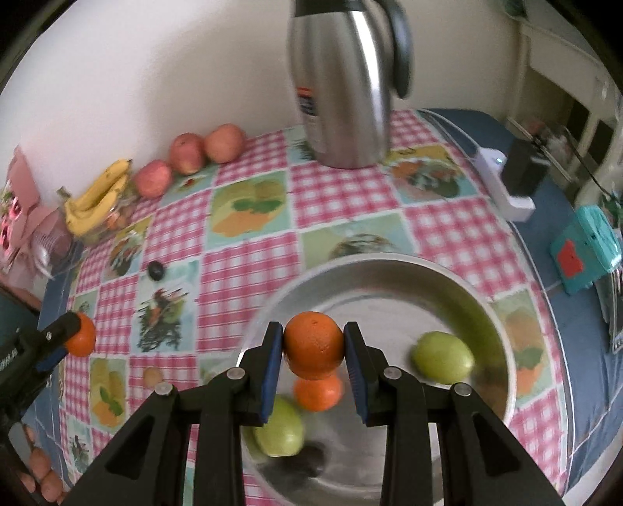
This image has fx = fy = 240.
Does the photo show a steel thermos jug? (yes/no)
yes
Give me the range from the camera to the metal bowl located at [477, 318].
~16.3 centimeters
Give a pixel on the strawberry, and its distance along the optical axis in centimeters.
I can't find the strawberry in this picture.
